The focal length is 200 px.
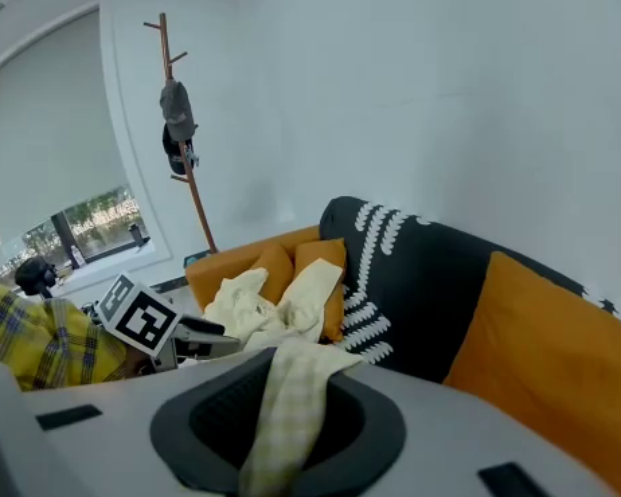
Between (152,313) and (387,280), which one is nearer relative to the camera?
(152,313)

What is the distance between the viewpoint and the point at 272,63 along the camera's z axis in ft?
3.103

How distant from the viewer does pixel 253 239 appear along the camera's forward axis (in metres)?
1.500

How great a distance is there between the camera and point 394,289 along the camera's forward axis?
0.541 m

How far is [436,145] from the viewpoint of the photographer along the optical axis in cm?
41.3

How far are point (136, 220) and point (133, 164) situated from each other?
513 millimetres

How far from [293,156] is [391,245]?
83.0cm

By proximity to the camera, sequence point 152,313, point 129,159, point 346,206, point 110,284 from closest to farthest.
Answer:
point 152,313 < point 346,206 < point 129,159 < point 110,284

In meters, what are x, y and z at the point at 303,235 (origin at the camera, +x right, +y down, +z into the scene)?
(-0.028, -0.050, 0.788)

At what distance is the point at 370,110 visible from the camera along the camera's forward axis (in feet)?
1.776

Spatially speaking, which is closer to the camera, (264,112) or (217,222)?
(264,112)

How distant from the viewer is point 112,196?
113.8 centimetres

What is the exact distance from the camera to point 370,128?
0.571 meters

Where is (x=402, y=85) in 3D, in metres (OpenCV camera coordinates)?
(0.240, -0.405, 0.416)

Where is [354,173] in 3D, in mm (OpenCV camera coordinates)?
(160, -268, 713)

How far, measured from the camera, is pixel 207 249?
4.603 feet

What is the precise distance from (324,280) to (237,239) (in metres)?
1.093

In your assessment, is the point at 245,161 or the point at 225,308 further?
the point at 245,161

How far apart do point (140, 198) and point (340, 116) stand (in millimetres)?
1338

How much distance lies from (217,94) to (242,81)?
0.189 meters

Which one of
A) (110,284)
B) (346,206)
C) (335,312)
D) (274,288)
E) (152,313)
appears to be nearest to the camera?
(152,313)

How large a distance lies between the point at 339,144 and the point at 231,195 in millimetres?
886

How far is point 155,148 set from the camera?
102.0cm
